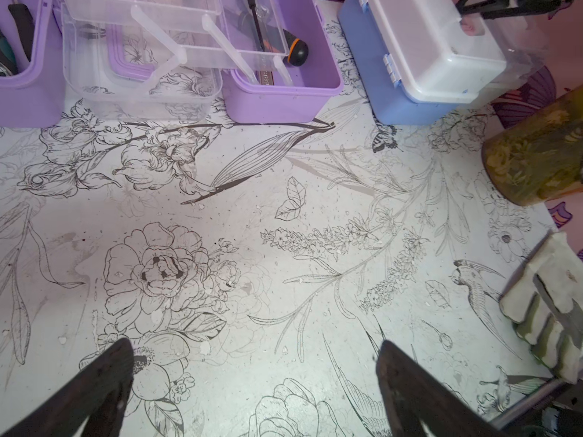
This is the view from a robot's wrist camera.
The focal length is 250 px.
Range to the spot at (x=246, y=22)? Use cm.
30.5 cm from the camera.
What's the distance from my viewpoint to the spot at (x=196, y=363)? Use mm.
Estimated at 240 mm.
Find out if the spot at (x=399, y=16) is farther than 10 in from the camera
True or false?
True
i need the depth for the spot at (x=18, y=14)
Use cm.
That's 24.2 cm.
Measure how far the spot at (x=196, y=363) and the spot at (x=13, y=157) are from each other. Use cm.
About 27.6 cm.
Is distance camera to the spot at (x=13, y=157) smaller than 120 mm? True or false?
False
